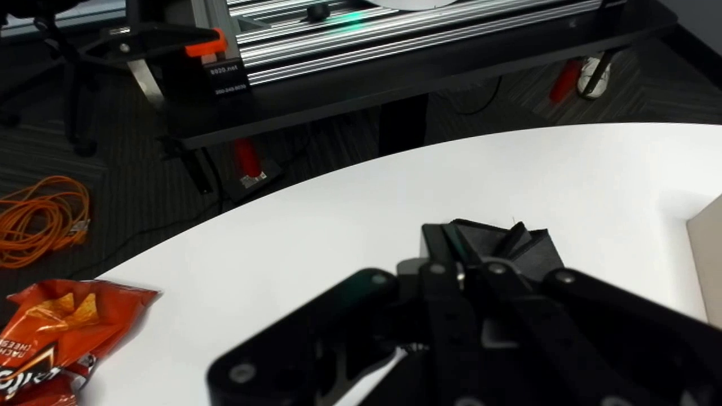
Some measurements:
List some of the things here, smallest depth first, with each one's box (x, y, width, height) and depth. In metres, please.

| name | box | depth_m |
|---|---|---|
| red chip bag | [0, 280, 158, 126] | 0.359 |
| black cloth | [452, 219, 112, 64] | 0.382 |
| orange extension cord | [0, 176, 90, 93] | 1.307 |
| black office chair | [0, 0, 97, 156] | 1.503 |

